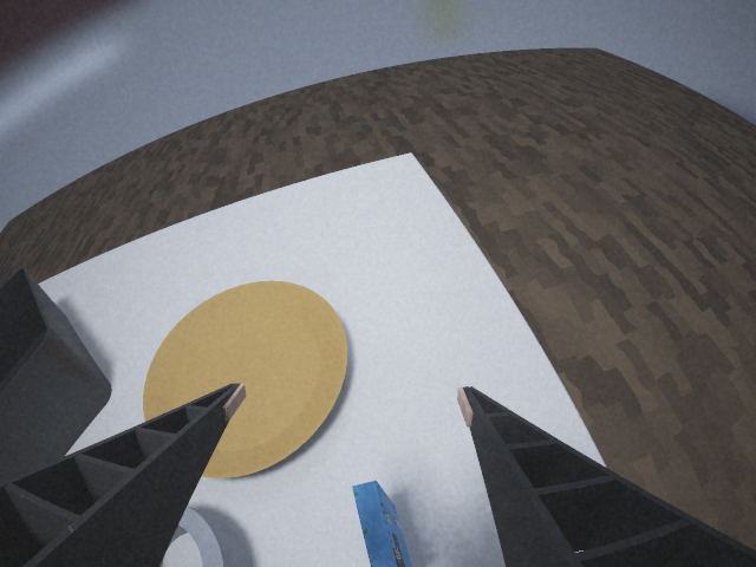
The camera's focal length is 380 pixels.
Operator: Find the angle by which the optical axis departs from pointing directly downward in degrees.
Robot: approx. 45°
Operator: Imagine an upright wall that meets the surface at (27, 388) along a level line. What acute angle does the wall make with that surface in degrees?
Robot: approx. 0°
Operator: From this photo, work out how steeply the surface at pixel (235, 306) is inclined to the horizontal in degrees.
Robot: approx. 27°
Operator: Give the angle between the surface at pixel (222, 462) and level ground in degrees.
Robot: approx. 27°
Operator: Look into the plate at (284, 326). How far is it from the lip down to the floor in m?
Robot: approx. 0.015 m
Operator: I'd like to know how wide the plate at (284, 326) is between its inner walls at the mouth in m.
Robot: approx. 0.227 m
